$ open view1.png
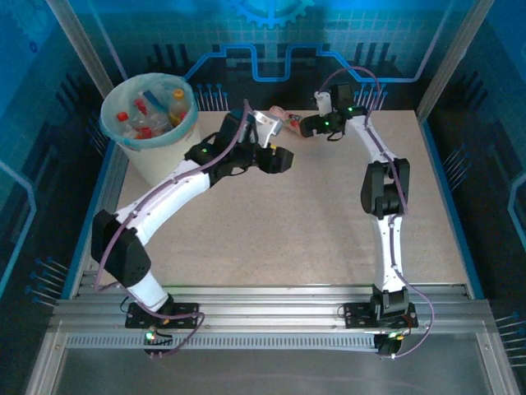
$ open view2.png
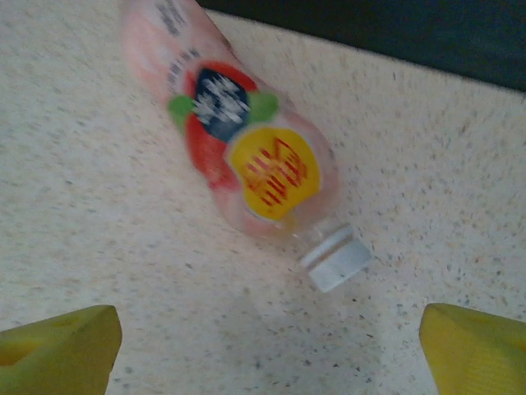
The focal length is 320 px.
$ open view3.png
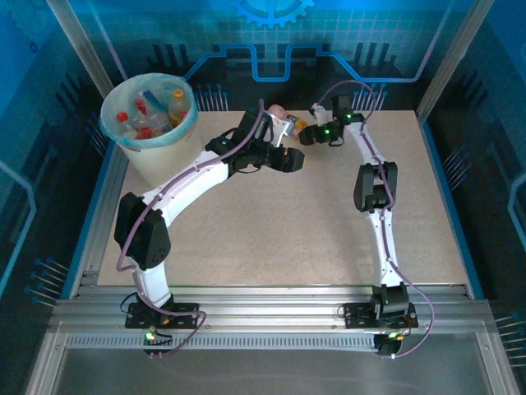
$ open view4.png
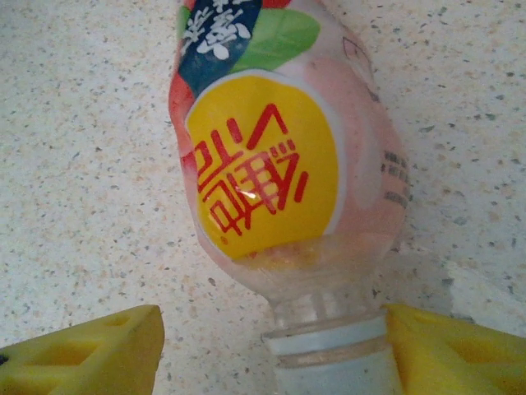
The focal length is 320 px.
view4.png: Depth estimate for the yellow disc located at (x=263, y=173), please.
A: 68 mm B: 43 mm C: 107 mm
A

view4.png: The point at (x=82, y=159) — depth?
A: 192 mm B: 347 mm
A

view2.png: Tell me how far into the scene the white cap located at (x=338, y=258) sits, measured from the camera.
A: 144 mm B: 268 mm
A

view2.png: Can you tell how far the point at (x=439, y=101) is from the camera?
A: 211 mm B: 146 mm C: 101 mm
A

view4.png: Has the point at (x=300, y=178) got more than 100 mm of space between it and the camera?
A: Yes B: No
B

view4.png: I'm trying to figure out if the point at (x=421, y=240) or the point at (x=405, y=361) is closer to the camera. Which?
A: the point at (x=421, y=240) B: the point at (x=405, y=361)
B

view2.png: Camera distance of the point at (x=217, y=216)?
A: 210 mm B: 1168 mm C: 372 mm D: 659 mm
A

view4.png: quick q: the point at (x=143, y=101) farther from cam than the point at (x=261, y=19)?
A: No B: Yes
B

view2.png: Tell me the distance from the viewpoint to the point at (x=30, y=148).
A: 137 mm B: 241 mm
B

